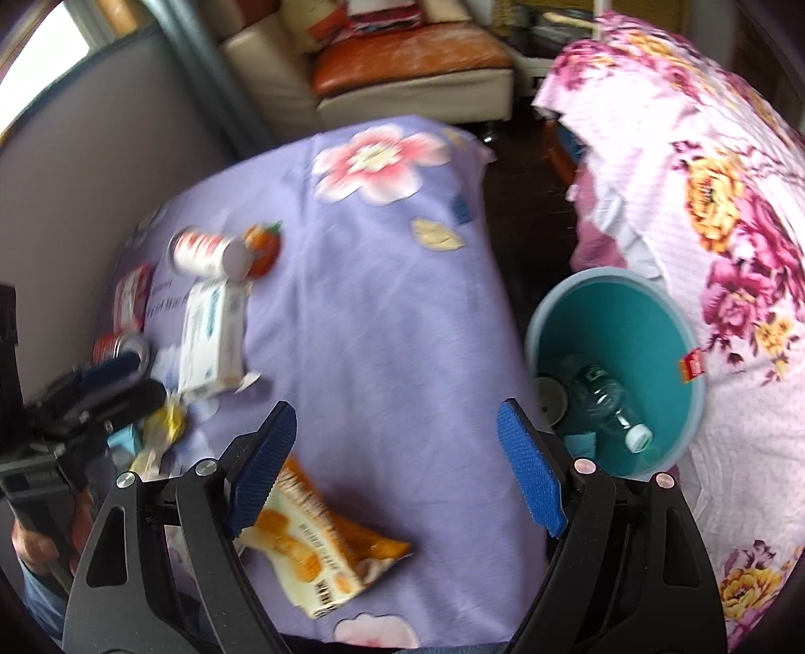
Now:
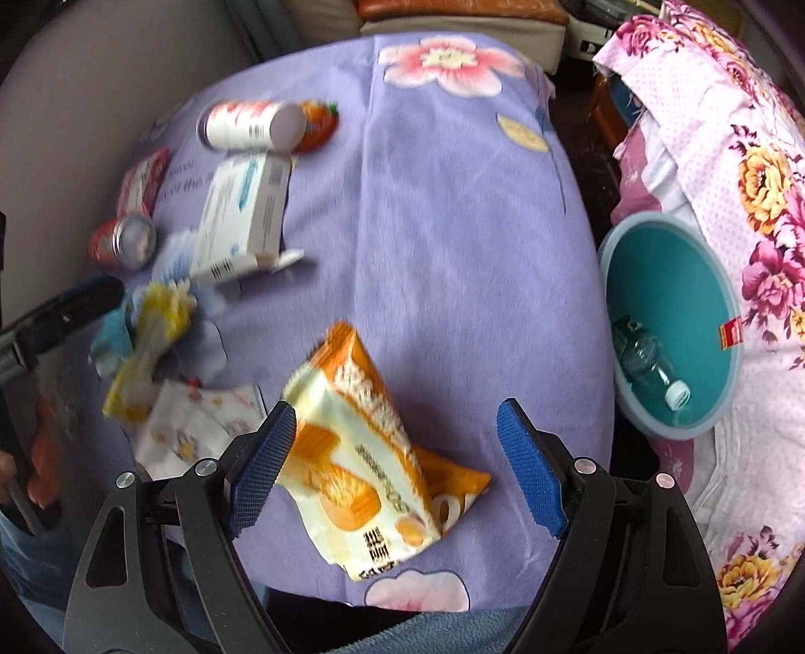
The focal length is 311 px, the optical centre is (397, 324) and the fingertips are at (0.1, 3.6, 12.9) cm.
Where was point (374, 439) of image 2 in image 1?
[308, 521]
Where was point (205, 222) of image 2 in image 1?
[185, 345]
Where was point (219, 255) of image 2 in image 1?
[198, 377]
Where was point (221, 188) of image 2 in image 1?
[193, 316]
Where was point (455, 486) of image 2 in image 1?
[378, 552]
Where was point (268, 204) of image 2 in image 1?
[230, 332]
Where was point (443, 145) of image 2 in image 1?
[365, 262]
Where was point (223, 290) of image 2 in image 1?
[205, 403]
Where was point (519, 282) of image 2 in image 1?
[428, 386]
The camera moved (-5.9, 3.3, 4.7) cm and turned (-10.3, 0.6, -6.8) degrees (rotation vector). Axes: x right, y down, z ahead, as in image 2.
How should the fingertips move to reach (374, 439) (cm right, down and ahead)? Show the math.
In image 1: (308, 521)
Lens distortion: too large to triangulate
Estimated depth ~ 12.9 cm
Right of the camera ~ -1.0 cm
Down from the camera ~ 5.0 cm
From the fingertips = (right, down, depth) - fingertips = (-1.0, 5.0, 12.9) - (0.1, 3.6, 12.9) = (-1.1, 1.4, 0.0) cm
Between the fingers? maybe
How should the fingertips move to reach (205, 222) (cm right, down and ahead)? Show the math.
In image 1: (185, 345)
Lens distortion: too large to triangulate
Estimated depth ~ 21.2 cm
Right of the camera ~ -16.0 cm
Down from the camera ~ -8.5 cm
From the fingertips = (right, down, depth) - fingertips = (-16.0, -8.5, 21.2) - (0.1, 3.6, 12.9) = (-16.1, -12.1, 8.3) cm
Between the fingers? no
